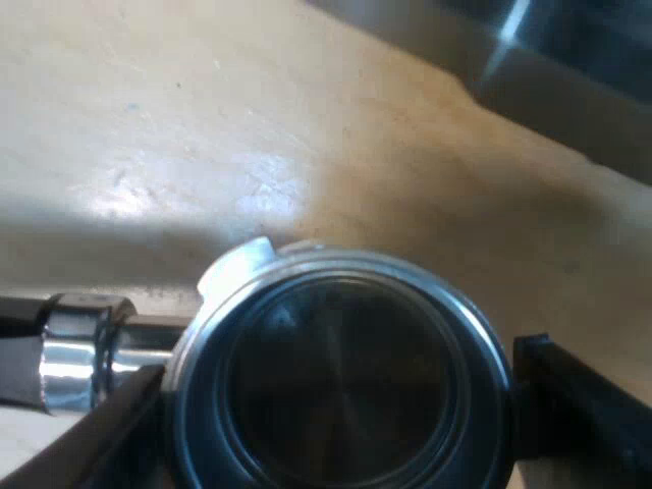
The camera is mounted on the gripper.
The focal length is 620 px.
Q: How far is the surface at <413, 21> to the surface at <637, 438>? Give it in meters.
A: 0.133 m
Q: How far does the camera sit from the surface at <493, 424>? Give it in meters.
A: 0.112 m
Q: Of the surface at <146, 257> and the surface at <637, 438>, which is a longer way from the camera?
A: The surface at <146, 257>
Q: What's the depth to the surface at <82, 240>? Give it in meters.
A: 0.192 m
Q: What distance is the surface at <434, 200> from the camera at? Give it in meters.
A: 0.186 m
